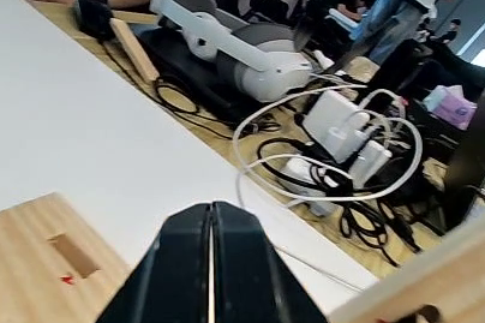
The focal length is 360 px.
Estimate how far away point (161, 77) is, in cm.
54.6
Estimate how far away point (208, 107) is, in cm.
55.0
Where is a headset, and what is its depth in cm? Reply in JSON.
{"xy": [257, 59], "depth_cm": 53.4}
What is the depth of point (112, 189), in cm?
32.2
